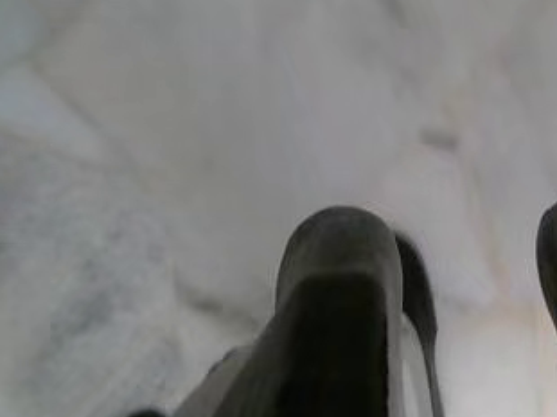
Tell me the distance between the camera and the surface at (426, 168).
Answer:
63 cm
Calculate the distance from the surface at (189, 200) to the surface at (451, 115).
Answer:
25 cm
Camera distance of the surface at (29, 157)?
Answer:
72 cm
